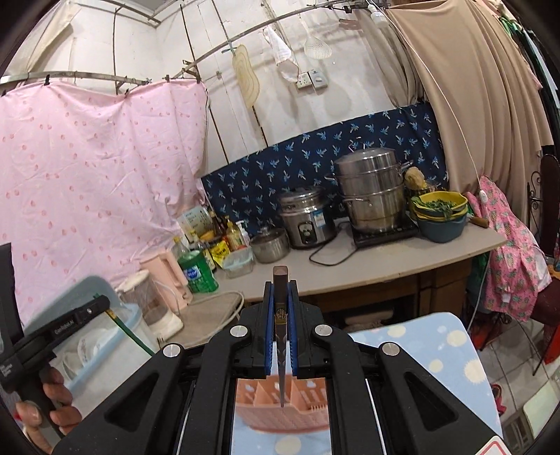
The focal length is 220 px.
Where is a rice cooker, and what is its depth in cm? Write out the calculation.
Pixel: (306, 214)
Edges: (284, 224), (330, 209)
Size in the image = √((330 − 284)² + (224 − 209)²) = 48 px
Real size ≈ 22.1 cm
Depth = focal length × real size / size in the image = 220 × 22.1 / 48 = 101.3 cm
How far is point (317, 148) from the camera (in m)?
1.070
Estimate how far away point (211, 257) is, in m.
1.097
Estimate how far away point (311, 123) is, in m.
1.128
